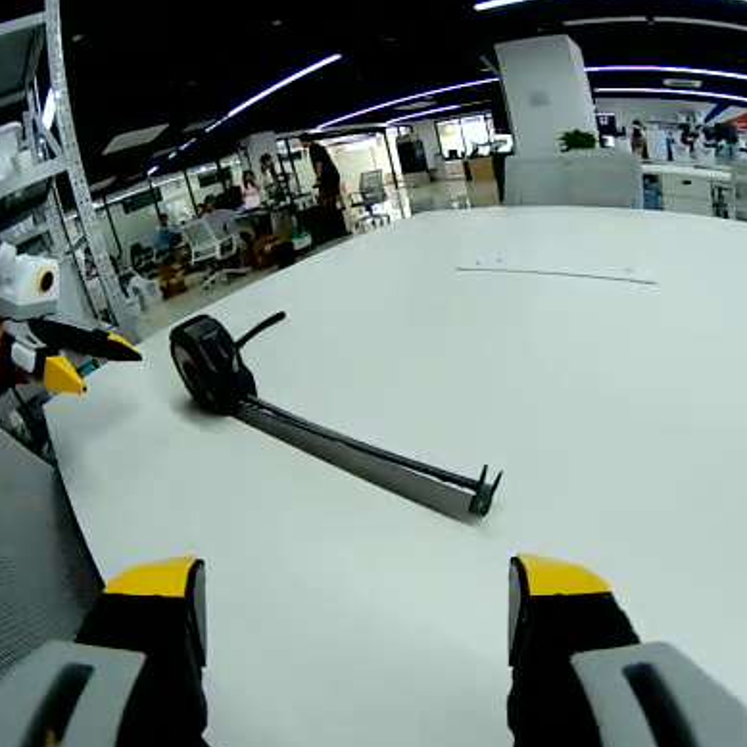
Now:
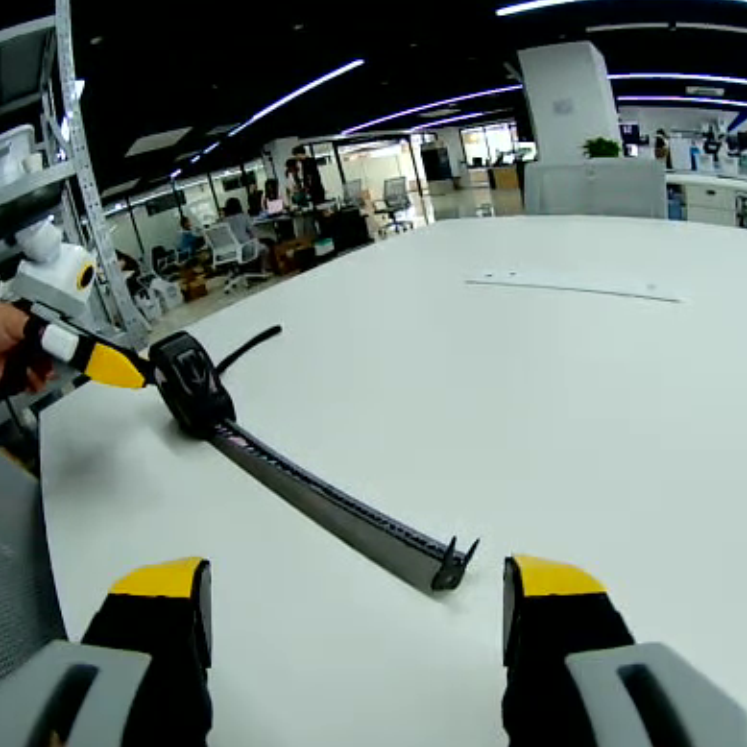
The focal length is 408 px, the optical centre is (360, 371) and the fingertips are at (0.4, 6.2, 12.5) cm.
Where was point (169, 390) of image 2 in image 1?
[193, 370]
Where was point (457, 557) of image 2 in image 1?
[486, 489]
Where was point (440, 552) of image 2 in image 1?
[470, 487]
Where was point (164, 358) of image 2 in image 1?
[189, 338]
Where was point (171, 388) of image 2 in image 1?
[196, 367]
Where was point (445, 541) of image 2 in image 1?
[474, 476]
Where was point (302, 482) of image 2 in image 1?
[337, 445]
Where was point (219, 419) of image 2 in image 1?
[242, 395]
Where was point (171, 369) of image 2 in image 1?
[197, 349]
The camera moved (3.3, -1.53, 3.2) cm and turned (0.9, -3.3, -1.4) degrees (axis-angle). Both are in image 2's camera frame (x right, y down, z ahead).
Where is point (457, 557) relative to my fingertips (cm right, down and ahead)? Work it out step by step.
Match in image 1: (486, 489)
Lens distortion: too large to triangulate
Estimated depth ≈ 16.4 cm
Right of the camera ≈ 4.3 cm
Down from the camera ≈ 8.3 cm
From the fingertips = (right, down, depth) − fingertips = (4.3, 8.3, 16.4) − (0.4, 6.2, 12.5) = (3.9, 2.1, 3.9) cm
Between the fingers? no
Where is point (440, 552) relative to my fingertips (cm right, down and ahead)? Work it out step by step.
Match in image 1: (470, 487)
Lens distortion: significant, but it mostly cancels in the depth
Corrected for the turn = (470, 487) rotated by (-0.9, 3.3, 1.4) degrees = (493, 499)
Disparity in x = 493 − 440 = 53 px
Pixels from centre = 493 − 360 = 133 px
Depth = (focal length × move right − pixels from centre × move ahead) / disparity = (408 × 3.3 − 133 × 3.2) / 53 = (1346.4 − 425.6) / 53 = 920.8 / 53 = 17.4 cm
Right of the camera ≈ 3.7 cm
Down from the camera ≈ 8.4 cm
From the fingertips = (right, down, depth) − fingertips = (3.7, 8.4, 17.4) − (0.4, 6.2, 12.5) = (3.3, 2.2, 4.9) cm
Between the fingers? no
